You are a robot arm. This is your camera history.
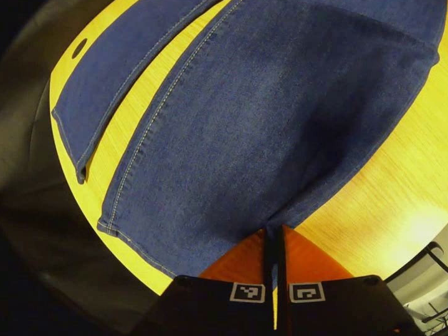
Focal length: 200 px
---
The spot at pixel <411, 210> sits 98 millimeters from the camera.
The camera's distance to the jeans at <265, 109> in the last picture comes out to 136 millimeters.
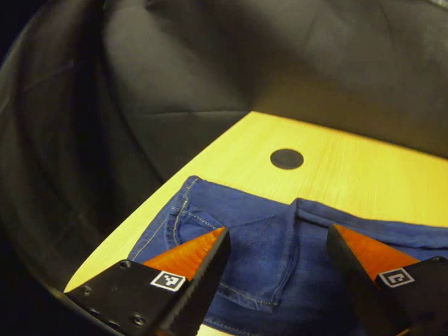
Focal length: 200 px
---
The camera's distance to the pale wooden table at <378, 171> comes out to 230 millimeters.
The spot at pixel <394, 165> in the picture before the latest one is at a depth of 103 millimeters.
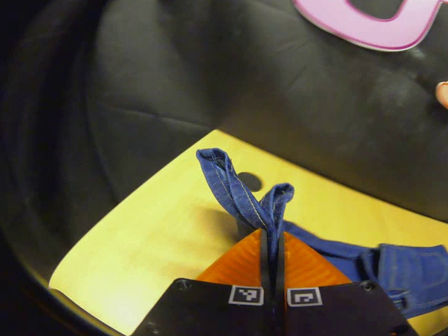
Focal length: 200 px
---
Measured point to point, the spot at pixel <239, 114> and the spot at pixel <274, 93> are 78 millimeters apart.
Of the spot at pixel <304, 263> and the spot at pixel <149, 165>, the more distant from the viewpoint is the spot at pixel <149, 165>.
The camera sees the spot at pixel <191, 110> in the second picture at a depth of 431 millimeters.
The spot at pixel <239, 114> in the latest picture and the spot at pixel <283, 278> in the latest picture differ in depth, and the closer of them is the spot at pixel <283, 278> in the latest picture.
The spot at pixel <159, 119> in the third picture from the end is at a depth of 175 millimeters.
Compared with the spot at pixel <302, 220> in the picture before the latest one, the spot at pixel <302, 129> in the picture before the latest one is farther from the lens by 143 millimeters.
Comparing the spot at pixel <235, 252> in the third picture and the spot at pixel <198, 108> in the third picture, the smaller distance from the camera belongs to the spot at pixel <235, 252> in the third picture.
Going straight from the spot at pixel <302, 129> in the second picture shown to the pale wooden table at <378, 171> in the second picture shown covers 164 millimeters.
